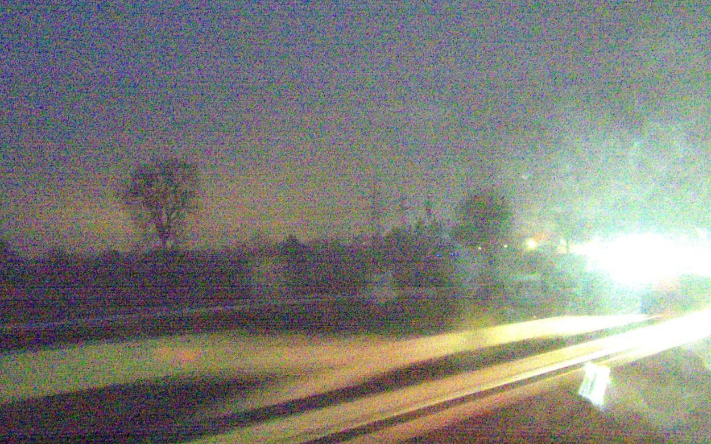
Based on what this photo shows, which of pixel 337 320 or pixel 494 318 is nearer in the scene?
pixel 337 320

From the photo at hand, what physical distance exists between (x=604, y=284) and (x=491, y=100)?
19.3 meters

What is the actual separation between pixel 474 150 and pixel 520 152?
33 centimetres

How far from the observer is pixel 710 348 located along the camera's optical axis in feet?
30.6

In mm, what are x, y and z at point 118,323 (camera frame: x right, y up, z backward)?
(-3327, -1379, -7686)

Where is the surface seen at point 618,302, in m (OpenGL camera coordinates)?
(7.15, -2.12, -15.96)

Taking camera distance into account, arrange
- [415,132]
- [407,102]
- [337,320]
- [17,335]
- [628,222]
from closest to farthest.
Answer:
[407,102] → [415,132] → [17,335] → [337,320] → [628,222]

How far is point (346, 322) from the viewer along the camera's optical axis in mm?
9523

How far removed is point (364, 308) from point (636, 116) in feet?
26.3

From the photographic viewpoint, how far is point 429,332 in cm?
1010

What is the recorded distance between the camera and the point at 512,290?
14.3 meters

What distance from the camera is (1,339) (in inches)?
249

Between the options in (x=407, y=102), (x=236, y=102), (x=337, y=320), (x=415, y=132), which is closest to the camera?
(x=236, y=102)

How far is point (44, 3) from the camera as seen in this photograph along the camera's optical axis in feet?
4.32

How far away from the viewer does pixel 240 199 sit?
2.10m

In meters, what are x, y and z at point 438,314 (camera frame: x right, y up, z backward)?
(1.61, -1.74, -11.10)

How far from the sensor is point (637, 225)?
8074 cm

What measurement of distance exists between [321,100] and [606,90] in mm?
1220

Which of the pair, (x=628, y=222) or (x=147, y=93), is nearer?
(x=147, y=93)

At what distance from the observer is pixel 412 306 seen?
1109 cm

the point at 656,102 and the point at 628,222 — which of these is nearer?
the point at 656,102

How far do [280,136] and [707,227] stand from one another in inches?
3744

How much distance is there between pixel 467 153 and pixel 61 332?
633 cm
